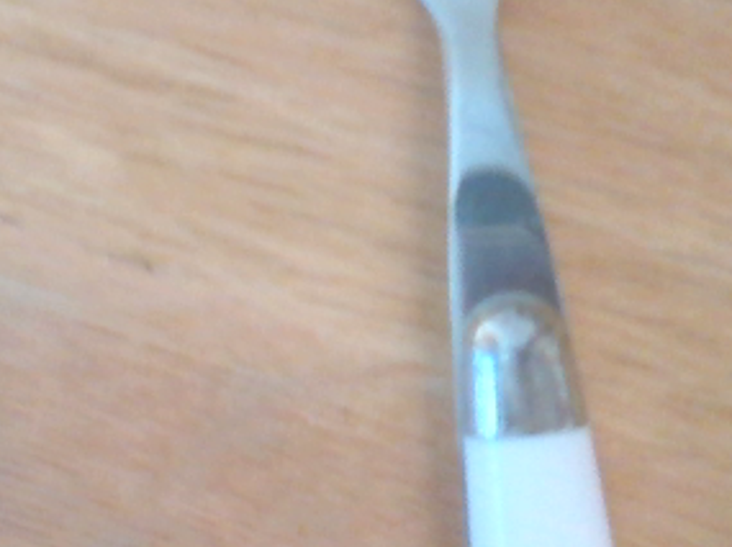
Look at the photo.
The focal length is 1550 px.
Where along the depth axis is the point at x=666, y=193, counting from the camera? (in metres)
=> Close to 0.174 m.
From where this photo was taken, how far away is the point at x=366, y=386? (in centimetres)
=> Approximately 17.7 cm.
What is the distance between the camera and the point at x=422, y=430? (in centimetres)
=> Estimated at 17.7 cm.
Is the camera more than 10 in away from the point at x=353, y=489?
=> no
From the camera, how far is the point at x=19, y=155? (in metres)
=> I'd say 0.175 m.
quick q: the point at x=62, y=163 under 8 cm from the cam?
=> no
